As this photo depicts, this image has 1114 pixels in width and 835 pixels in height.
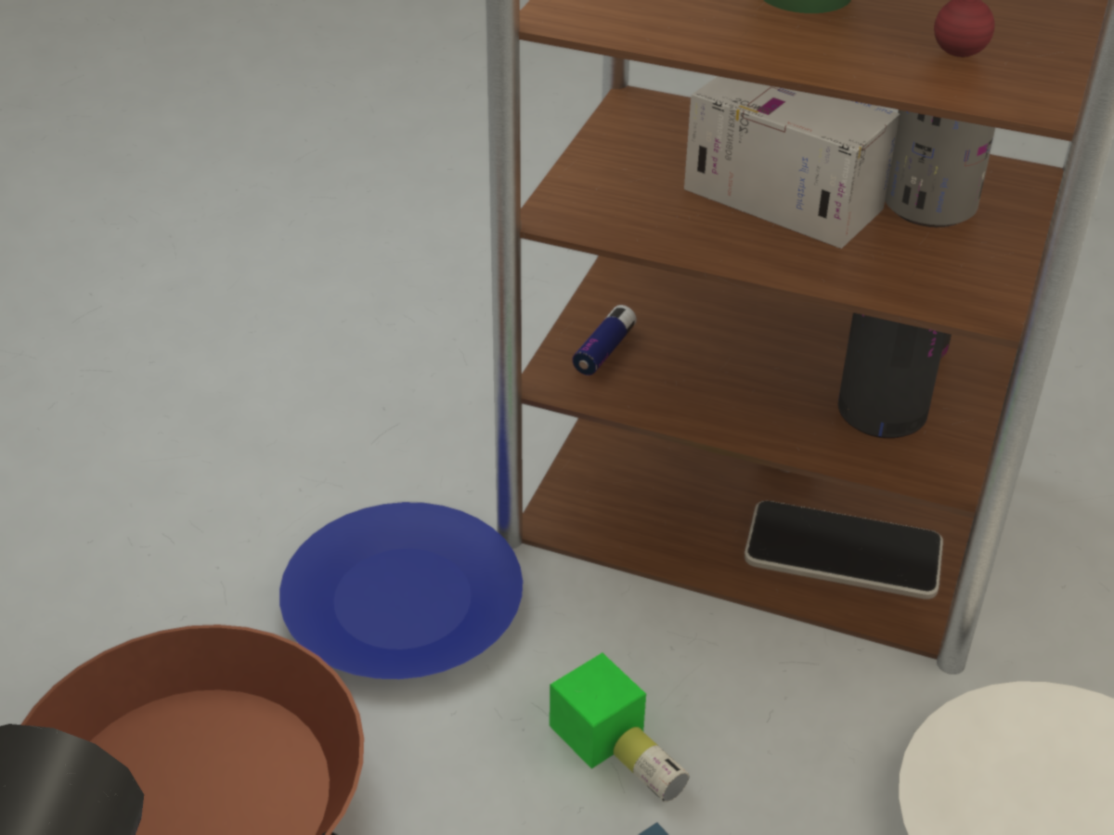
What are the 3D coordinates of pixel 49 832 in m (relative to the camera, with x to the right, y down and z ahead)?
(-0.187, 0.153, 0.558)

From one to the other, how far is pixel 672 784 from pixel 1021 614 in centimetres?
33.4

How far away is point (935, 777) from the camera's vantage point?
1.043m

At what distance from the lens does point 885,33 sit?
94.6 cm

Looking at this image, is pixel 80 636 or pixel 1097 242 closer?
pixel 80 636

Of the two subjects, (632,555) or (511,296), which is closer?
(511,296)

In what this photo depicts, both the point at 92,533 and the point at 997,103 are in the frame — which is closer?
the point at 997,103

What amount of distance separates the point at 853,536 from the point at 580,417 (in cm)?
26.2

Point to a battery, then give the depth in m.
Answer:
(651, 764), 1.035 m

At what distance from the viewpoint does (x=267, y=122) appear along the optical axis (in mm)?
1758

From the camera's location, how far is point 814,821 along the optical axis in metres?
1.030

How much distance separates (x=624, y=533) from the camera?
1235 millimetres

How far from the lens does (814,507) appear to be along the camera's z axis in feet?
4.135

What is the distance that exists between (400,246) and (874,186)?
2.143 feet

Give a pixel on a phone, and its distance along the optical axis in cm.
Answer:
(845, 549), 121.2 cm

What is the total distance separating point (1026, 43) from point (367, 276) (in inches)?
29.99

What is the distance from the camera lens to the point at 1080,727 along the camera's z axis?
1079 mm

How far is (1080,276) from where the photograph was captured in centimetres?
153.4

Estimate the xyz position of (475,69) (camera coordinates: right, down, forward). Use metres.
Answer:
(-0.100, -0.430, 1.864)
